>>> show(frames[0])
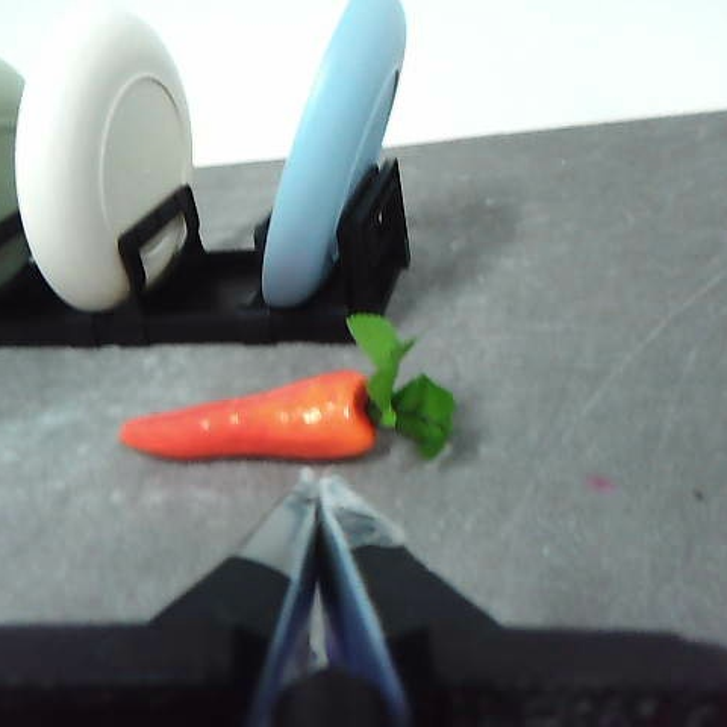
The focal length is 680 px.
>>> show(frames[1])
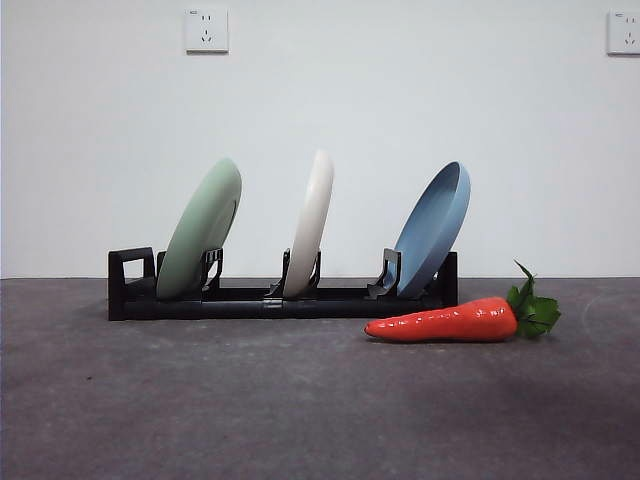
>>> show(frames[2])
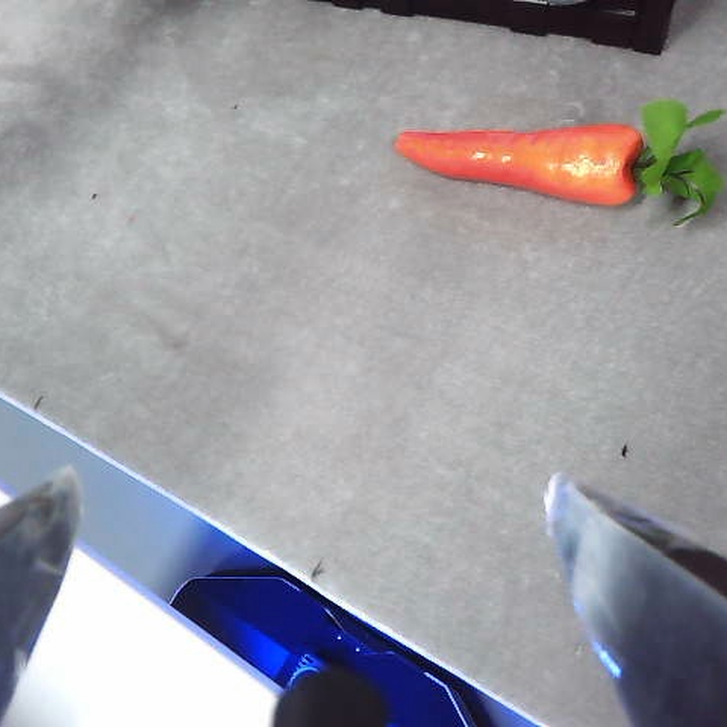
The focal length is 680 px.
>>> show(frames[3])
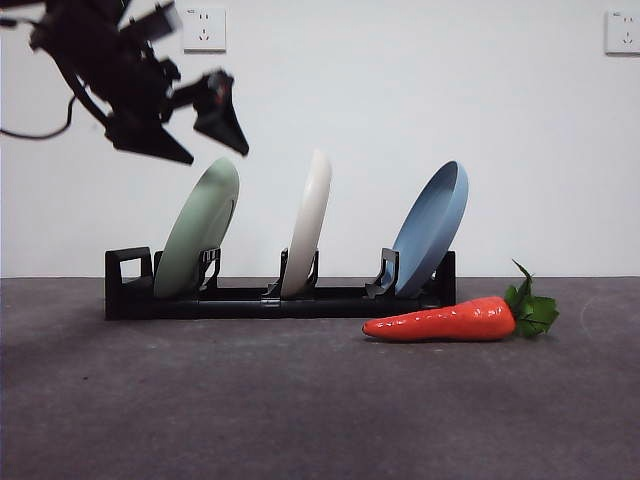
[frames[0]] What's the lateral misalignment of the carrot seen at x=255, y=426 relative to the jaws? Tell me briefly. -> Looks like 31mm to the left.
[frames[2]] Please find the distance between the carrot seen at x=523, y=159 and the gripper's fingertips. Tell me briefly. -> approx 297mm
